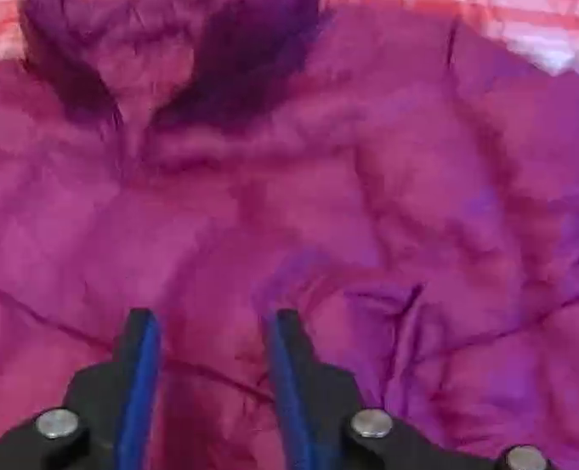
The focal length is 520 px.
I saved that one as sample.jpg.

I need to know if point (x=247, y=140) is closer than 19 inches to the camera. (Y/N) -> Y
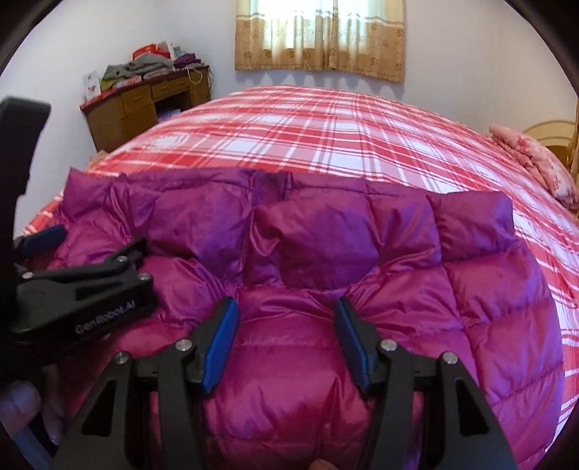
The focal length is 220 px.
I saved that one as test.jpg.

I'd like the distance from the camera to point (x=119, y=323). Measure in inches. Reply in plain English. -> Measured from the camera, point (x=119, y=323) is 3.2 inches away.
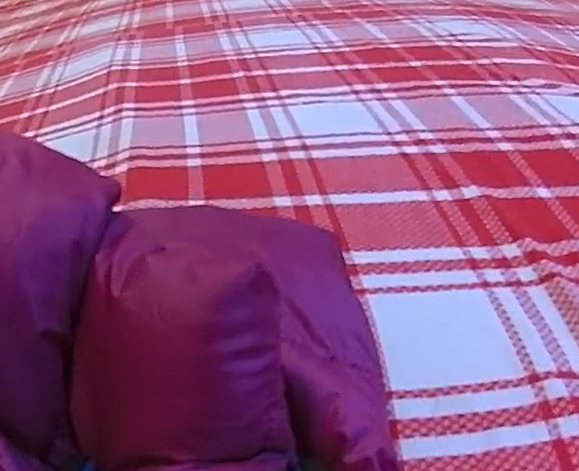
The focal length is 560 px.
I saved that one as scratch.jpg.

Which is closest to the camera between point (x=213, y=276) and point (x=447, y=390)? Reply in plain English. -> Of point (x=213, y=276) and point (x=447, y=390), the camera is closer to point (x=213, y=276).
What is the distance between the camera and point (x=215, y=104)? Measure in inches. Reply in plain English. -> In this image, the depth of point (x=215, y=104) is roughly 13.5 inches.
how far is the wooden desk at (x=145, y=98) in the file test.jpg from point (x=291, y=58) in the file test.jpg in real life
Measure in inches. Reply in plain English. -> Going straight from point (x=291, y=58) in the file test.jpg to the wooden desk at (x=145, y=98) in the file test.jpg covers 49.1 inches.
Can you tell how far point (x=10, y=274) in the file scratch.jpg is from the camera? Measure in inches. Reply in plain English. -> Relative to the camera, point (x=10, y=274) in the file scratch.jpg sits at a depth of 4.0 inches.
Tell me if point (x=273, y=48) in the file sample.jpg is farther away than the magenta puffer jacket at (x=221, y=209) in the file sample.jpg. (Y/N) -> Y
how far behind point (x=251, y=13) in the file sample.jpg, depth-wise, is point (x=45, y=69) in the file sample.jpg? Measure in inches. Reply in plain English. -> The camera's distance to point (x=45, y=69) in the file sample.jpg is greater than its distance to point (x=251, y=13) in the file sample.jpg by 2.6 inches.
